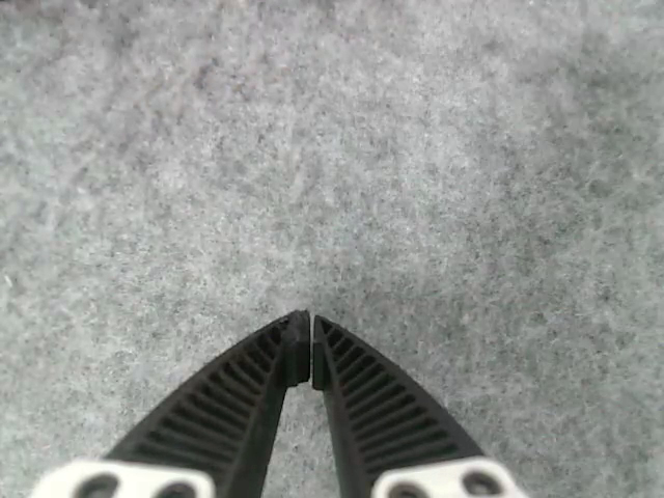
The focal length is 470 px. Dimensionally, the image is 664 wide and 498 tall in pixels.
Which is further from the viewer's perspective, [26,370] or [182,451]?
[26,370]

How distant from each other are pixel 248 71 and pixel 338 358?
116mm

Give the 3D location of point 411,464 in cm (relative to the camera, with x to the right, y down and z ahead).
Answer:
(1.4, 3.6, 7.9)

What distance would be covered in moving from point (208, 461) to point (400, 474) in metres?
0.032

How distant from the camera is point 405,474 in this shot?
7.2 cm

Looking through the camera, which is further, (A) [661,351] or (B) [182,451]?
(A) [661,351]

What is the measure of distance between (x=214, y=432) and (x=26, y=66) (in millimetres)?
161

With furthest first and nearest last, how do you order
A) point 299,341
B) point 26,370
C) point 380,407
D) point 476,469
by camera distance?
point 26,370, point 299,341, point 380,407, point 476,469

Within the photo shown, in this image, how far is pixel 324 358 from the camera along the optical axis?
0.119 metres

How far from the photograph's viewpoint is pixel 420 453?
0.265 ft

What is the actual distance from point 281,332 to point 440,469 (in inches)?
2.42

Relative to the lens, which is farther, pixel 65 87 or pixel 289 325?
pixel 65 87

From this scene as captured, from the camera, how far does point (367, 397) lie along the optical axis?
100mm

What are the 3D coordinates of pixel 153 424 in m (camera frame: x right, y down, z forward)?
(-0.031, 0.032, 0.085)

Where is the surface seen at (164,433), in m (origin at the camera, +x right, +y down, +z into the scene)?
(-0.028, 0.033, 0.083)

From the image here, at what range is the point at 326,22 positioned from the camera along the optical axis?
7.11 inches

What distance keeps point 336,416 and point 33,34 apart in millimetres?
178

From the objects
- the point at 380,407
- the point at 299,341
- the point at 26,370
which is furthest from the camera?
the point at 26,370

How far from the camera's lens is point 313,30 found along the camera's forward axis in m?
0.180

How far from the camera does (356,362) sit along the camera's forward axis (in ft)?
0.362

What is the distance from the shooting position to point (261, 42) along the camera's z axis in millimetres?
179

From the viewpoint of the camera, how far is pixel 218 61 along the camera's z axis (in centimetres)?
17.9

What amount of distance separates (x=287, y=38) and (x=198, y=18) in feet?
0.113
